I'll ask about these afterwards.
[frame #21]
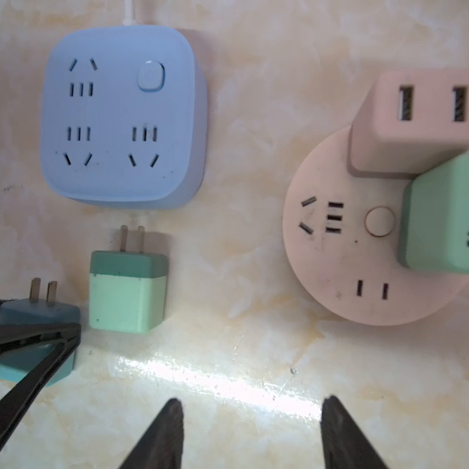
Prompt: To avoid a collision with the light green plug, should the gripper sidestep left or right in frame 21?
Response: right

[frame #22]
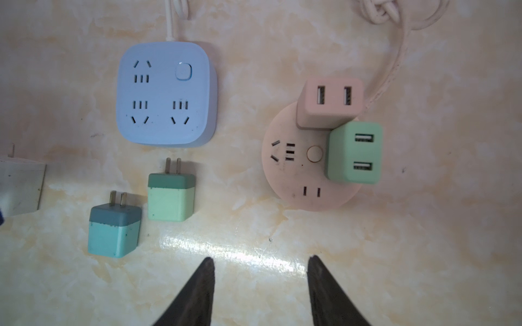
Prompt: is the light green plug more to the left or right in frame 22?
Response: right

